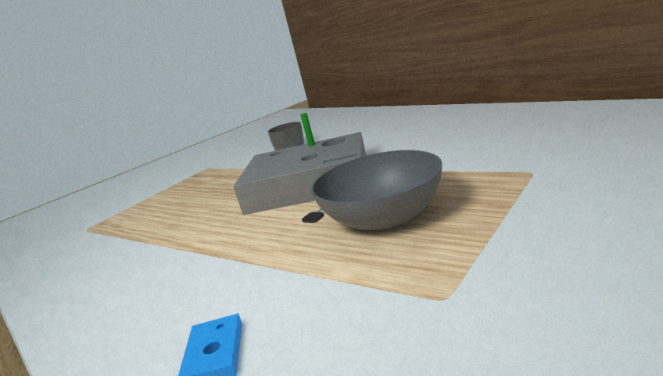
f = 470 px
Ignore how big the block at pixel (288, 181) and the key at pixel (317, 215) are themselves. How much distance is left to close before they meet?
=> ~2 cm.
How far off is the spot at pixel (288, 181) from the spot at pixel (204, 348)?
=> ~30 cm.
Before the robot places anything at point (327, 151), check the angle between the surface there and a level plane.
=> ~1 deg.
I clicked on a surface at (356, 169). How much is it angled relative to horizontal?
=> ~71 deg.
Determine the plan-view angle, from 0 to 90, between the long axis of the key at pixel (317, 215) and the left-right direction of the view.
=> ~57 deg.
